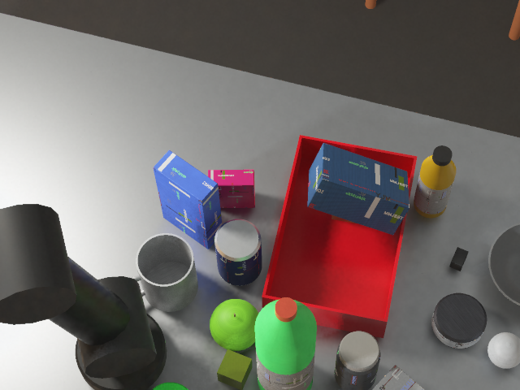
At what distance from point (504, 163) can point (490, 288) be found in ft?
0.774

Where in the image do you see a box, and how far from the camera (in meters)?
(188,198), 1.834 meters

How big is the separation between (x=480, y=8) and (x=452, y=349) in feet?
4.659

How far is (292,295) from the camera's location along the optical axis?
1.925 m

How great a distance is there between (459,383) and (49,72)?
2.995 feet

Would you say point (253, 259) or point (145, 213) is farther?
point (145, 213)

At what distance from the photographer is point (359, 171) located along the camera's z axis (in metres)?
1.879

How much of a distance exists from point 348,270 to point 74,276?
1.825 feet

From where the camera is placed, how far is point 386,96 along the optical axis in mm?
2951

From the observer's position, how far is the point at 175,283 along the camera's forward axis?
5.978 feet

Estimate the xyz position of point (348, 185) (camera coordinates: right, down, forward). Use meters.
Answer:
(0.140, -0.015, 1.839)

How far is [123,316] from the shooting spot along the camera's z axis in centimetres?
170.9

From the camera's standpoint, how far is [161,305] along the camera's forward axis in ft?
6.230

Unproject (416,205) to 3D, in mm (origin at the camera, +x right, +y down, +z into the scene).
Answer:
(265, 19, 1983)

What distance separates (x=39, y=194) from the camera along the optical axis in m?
2.020

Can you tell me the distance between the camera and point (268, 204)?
200.4 cm

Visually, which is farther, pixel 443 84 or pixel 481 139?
pixel 443 84

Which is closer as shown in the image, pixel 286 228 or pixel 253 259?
pixel 253 259
